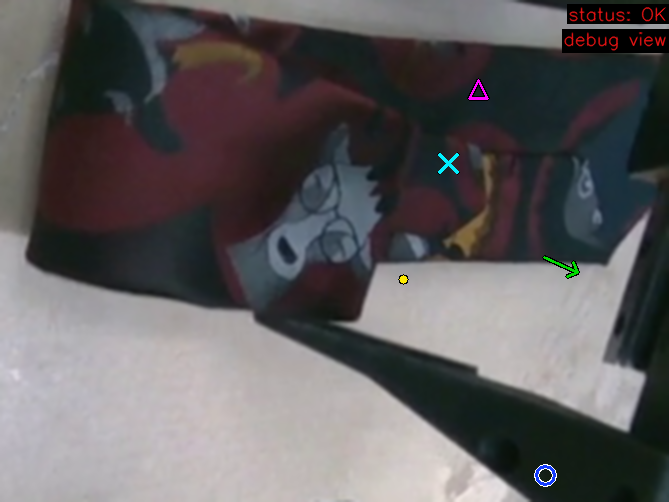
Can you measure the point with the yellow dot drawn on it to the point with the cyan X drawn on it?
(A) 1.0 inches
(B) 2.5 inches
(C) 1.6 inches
C

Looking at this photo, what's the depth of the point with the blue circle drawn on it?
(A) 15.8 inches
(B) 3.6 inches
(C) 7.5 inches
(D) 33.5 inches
C

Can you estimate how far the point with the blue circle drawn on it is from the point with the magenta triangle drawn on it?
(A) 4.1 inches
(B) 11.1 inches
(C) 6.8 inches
C

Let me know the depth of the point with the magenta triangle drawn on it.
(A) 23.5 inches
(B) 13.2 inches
B

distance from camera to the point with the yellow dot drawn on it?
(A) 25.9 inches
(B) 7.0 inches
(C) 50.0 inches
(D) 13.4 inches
D

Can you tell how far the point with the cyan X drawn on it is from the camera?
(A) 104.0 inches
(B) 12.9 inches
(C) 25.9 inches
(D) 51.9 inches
B

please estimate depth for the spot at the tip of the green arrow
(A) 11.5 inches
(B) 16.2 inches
B

